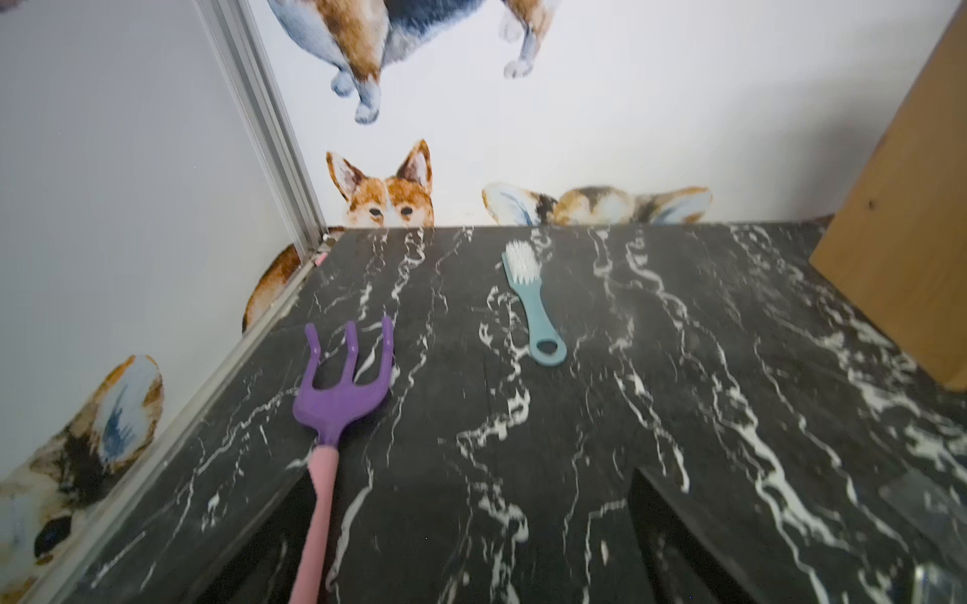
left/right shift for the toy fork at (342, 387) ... 3.9 inches to the left
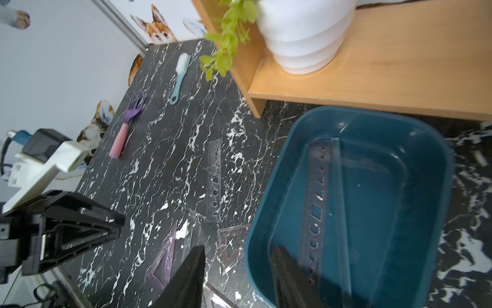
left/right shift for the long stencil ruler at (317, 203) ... 4.6 inches to the right
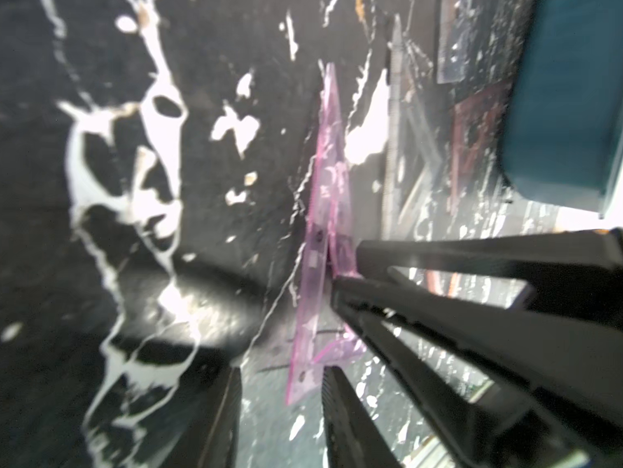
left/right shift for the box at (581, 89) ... 7.8 inches to the right
